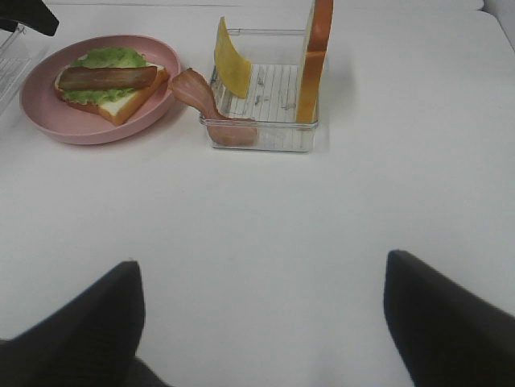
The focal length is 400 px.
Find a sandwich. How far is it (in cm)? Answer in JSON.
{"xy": [108, 82], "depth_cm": 51.7}
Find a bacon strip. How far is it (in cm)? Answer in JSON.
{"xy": [76, 78], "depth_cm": 52.6}
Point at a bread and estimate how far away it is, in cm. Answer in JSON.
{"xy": [117, 112], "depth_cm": 49.3}
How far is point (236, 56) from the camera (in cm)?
55.7
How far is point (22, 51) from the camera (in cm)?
62.5
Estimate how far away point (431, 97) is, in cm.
52.3
